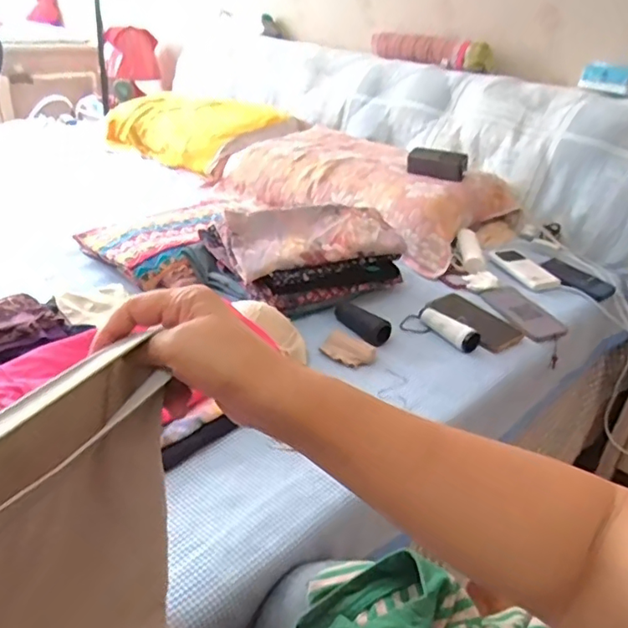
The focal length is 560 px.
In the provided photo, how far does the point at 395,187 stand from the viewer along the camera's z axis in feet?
4.014

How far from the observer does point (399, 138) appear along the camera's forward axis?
158.8 cm

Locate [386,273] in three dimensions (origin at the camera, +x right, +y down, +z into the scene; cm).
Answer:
(13.2, -7.2, 102.3)

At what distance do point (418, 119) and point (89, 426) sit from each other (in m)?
1.357

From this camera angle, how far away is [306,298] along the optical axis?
0.932m

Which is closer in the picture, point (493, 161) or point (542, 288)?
point (542, 288)

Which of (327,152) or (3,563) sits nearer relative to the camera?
(3,563)

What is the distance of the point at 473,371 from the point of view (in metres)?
0.877

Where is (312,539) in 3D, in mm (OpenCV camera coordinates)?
(-2, 240, 593)

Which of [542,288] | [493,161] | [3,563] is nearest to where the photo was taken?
[3,563]

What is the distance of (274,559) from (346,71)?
4.425ft

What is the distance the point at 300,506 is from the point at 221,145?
1187 millimetres

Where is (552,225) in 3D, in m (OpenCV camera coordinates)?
(0.528, -0.196, 1.249)

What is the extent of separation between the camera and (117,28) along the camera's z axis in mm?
2327

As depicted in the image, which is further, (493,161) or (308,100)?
(308,100)

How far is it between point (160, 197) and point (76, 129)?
27.86 inches

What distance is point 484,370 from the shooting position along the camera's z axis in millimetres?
885

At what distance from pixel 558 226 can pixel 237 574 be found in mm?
1034

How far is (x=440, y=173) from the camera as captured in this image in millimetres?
1233

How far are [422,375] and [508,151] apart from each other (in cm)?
72.3

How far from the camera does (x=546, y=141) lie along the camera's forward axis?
124.3 cm

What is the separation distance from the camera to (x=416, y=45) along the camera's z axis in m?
1.714

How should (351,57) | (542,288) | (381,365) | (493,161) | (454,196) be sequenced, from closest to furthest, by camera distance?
1. (381,365)
2. (542,288)
3. (454,196)
4. (493,161)
5. (351,57)
